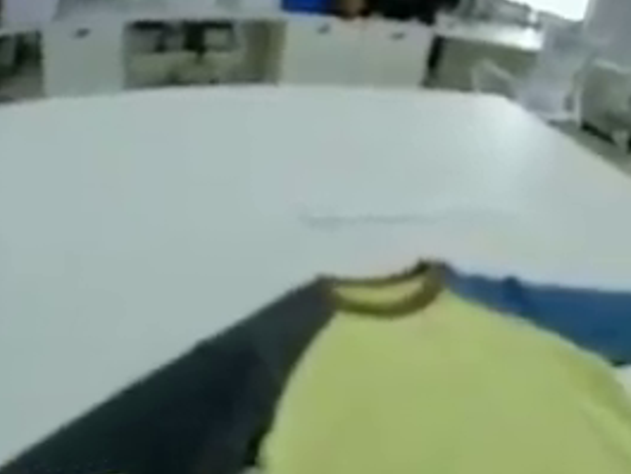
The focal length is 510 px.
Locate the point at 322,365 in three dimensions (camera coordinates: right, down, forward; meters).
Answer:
(0.004, 0.108, 0.419)

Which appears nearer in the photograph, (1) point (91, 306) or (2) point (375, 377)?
(2) point (375, 377)

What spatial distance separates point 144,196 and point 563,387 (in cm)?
55.1

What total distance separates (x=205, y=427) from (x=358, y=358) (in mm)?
148

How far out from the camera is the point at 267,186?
2.291ft

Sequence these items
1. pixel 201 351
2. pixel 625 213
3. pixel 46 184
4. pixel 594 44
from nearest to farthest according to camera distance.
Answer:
pixel 201 351
pixel 46 184
pixel 625 213
pixel 594 44

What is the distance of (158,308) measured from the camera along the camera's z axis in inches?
18.36

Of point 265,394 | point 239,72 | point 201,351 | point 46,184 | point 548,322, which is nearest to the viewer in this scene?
point 265,394

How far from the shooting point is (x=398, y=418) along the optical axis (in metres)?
0.375

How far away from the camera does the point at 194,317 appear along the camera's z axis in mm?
460

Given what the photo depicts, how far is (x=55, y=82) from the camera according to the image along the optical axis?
209.2cm

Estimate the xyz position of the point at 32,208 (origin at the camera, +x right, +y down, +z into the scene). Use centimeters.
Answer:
(-38.8, -4.4, 60.6)

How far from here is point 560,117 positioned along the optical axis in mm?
2378

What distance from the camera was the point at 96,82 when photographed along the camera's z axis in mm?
2178

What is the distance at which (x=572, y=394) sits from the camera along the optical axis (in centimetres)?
39.9

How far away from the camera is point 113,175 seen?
2.285 feet

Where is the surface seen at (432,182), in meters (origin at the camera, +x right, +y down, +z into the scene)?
(0.179, -0.086, 0.766)

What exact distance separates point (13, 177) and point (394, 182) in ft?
1.949

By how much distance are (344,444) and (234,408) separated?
8.8 cm

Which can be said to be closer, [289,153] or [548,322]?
[548,322]

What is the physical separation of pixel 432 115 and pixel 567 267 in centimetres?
58.0

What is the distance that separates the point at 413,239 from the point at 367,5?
7.454 ft

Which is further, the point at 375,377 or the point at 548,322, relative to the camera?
the point at 548,322
